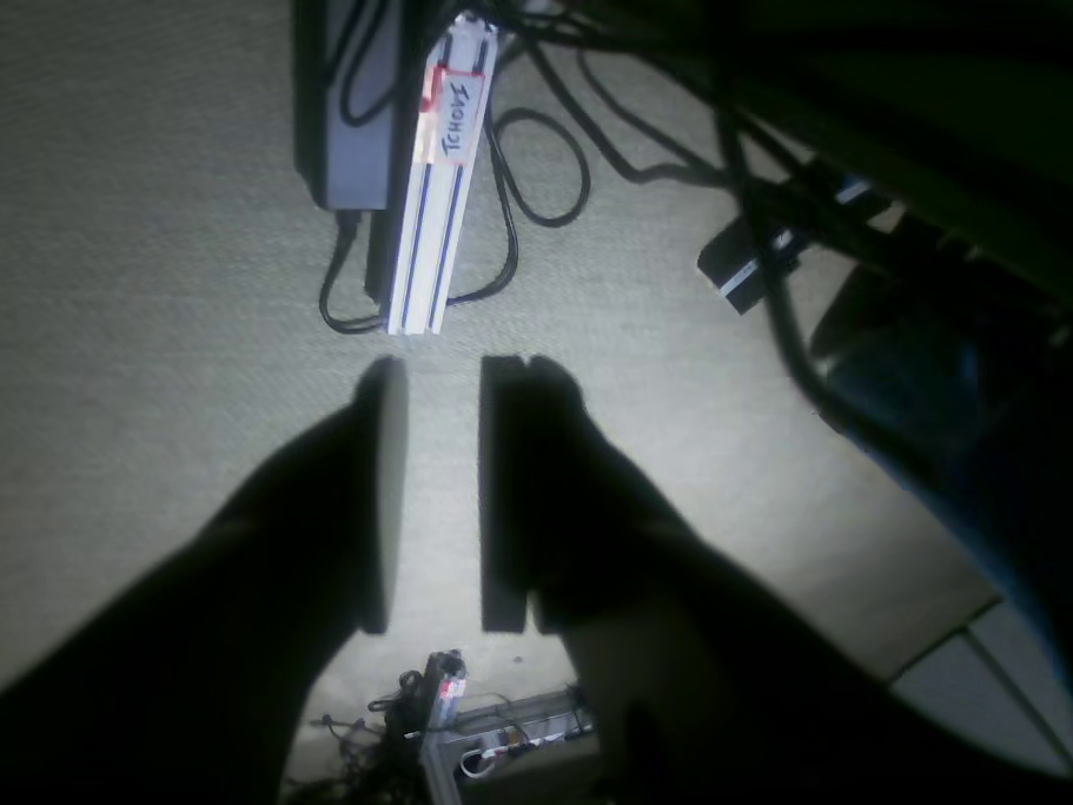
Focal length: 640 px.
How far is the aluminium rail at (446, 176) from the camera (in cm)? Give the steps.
Actual size ≈ 5.2 cm
Edge pixels: (410, 169), (470, 181)
Apparent size = √((470 − 410)² + (181 − 169)²) = 61 px
Depth = focal length × actual size ÷ apparent size = 640 × 5.2 ÷ 61 = 54.6 cm
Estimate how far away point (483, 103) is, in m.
0.508
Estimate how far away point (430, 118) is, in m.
0.511
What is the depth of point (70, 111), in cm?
50.8
